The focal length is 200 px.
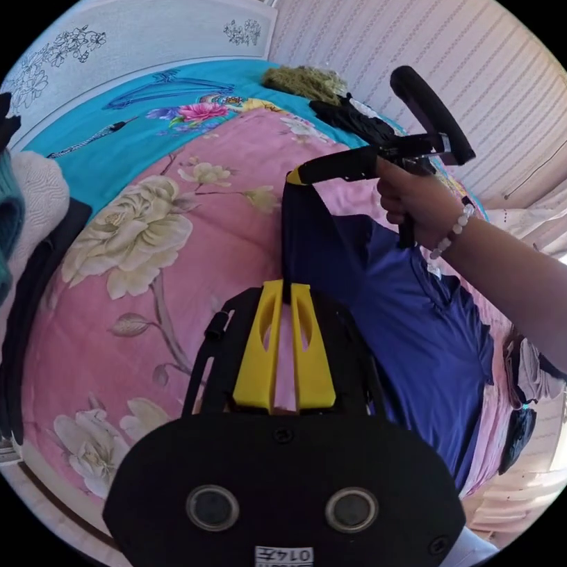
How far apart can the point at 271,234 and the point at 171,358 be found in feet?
0.63

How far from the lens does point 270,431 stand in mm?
47

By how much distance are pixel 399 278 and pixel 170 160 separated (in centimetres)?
45.6

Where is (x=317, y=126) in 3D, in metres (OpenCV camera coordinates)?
(0.098, -0.477, 0.479)

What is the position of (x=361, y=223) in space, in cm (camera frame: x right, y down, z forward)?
(13.5, -10.4, 31.4)

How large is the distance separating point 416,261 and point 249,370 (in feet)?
1.37

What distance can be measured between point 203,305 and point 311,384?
0.523 ft

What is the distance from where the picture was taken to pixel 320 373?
2.72 inches

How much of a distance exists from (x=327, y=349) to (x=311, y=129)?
0.60 metres

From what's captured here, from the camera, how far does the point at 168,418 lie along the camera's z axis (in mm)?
137

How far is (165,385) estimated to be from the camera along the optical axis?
0.485ft

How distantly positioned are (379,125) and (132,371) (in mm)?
1140

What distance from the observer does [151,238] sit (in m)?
0.20

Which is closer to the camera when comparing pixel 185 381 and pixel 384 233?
pixel 185 381

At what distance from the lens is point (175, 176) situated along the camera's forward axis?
0.26 m

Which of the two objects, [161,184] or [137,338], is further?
[161,184]

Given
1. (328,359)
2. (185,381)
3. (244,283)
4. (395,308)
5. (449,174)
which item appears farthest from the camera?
(449,174)

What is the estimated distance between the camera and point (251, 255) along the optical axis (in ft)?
0.79

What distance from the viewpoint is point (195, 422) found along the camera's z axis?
48mm

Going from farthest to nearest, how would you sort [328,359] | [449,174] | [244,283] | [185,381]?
1. [449,174]
2. [244,283]
3. [185,381]
4. [328,359]

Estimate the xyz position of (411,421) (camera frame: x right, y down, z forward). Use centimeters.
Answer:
(18.9, 20.8, 21.1)

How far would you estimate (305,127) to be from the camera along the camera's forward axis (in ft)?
1.45

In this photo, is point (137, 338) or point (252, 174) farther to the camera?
point (252, 174)
